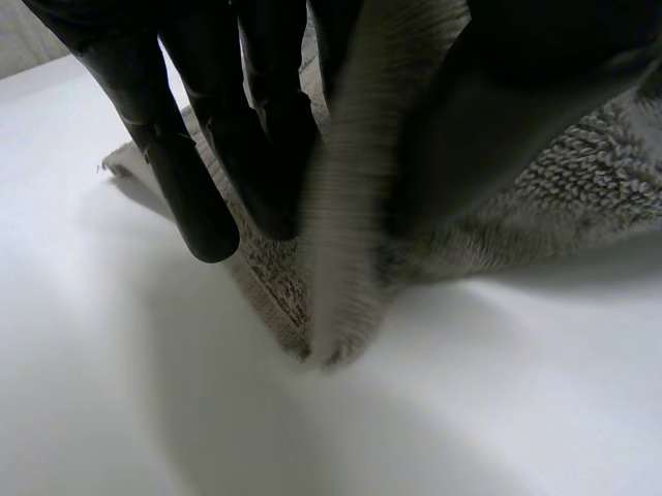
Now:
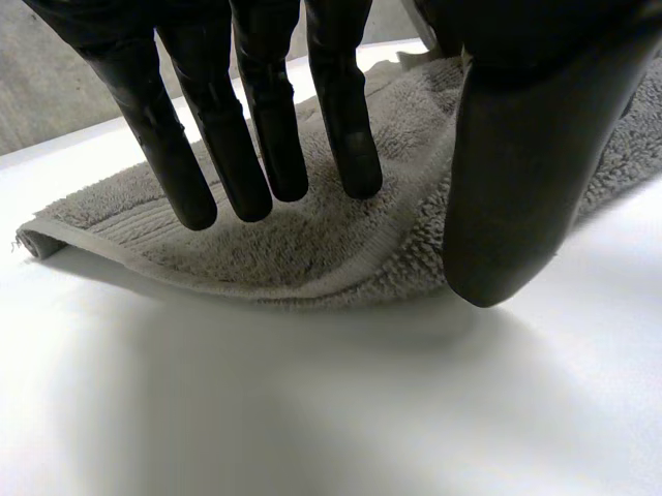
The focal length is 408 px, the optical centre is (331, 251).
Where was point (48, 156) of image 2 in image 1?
[83, 73]
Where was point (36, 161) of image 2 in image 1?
[72, 79]
